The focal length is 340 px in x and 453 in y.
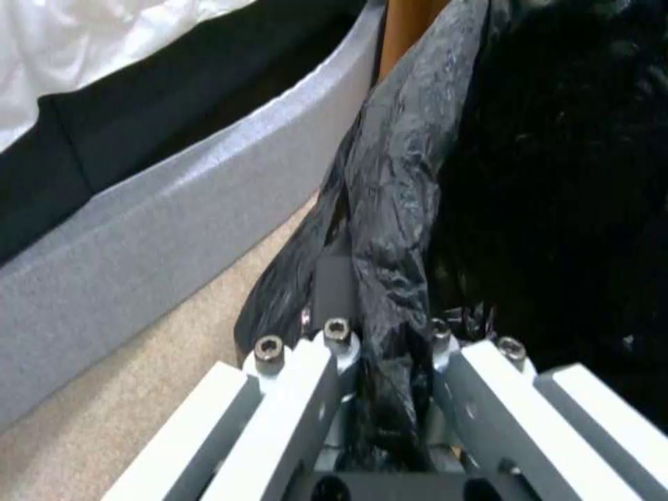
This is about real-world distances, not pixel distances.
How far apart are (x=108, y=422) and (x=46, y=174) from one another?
25.7 centimetres

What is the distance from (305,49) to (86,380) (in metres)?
0.54

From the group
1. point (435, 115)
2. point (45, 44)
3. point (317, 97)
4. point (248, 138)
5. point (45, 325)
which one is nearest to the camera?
point (435, 115)

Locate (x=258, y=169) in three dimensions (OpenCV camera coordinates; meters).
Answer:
(-0.127, -0.099, 0.564)

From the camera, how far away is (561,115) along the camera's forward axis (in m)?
0.19

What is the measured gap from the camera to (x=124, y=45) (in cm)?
35.1

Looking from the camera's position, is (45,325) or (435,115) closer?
(435,115)

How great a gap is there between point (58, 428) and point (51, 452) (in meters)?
0.02

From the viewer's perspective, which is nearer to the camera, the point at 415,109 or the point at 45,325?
the point at 415,109

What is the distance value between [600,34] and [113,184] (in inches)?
19.44

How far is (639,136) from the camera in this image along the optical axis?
0.573 ft

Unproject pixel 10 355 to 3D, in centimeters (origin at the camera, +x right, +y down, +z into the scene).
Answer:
(-38.7, 9.6, 39.8)

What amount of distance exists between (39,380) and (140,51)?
34.9 cm

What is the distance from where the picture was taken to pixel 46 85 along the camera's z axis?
30.6 centimetres

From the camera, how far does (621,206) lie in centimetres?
19.2

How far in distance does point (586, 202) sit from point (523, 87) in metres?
0.07

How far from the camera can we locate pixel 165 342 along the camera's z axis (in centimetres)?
52.5

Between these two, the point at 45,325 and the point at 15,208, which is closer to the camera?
the point at 15,208

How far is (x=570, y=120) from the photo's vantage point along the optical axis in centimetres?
18.7

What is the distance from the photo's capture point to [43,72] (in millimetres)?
296

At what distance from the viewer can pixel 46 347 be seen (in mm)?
427

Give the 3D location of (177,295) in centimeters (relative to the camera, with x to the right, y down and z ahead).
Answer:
(-25.6, 5.7, 55.0)

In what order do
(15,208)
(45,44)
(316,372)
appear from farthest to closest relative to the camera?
1. (15,208)
2. (45,44)
3. (316,372)
